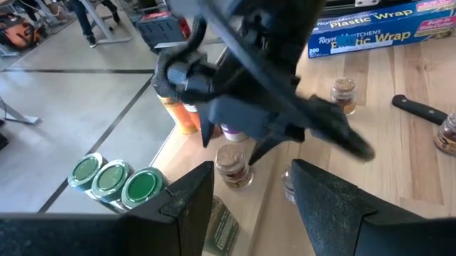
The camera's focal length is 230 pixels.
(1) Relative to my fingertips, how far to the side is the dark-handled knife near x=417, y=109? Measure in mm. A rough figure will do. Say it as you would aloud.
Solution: Two hundred seventy-eight millimetres to the right
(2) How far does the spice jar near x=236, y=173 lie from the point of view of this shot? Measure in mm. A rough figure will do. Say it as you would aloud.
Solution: Two hundred eighty-five millimetres
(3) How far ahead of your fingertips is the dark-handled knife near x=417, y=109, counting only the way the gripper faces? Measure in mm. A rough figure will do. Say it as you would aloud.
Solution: Two hundred forty-six millimetres
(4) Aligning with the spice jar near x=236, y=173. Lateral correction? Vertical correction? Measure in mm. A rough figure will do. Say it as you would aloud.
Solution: Two millimetres to the left, then ninety-two millimetres down
